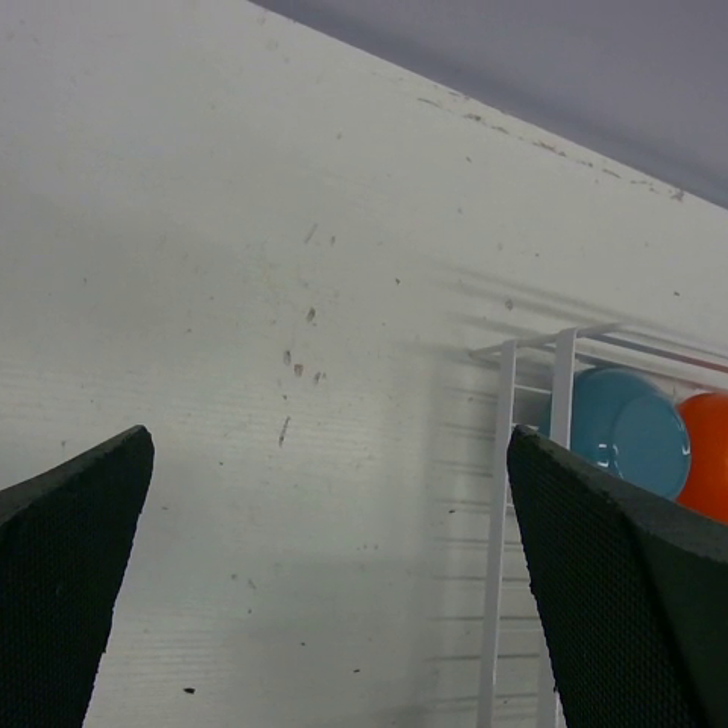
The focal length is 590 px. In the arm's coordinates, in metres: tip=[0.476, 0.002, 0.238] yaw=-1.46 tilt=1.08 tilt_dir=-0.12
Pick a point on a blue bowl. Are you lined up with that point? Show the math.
Blue bowl: at (627, 425)
Where the gripper would land if lowered vertically: (187, 474)
Error right in the image ≈ 0.257 m
Error up in the image ≈ 0.031 m
Image right, in the arm's axes = (cos(yaw), sin(yaw)) = (cos(-1.46), sin(-1.46)) = (0.111, -0.994)
Image up, in the arm's axes = (-sin(yaw), cos(yaw)) = (0.994, 0.111)
Move = error right × image right + error up × image up = 0.257 × (0.111, -0.994) + 0.031 × (0.994, 0.111) = (0.059, -0.252) m
Target = tip + move = (0.476, 0.002) + (0.059, -0.252) = (0.535, -0.250) m
Distance to move = √(0.059² + (-0.252)²) = 0.259 m
Lined up (within 0.02 m)? 0.259 ≥ 0.02, so no
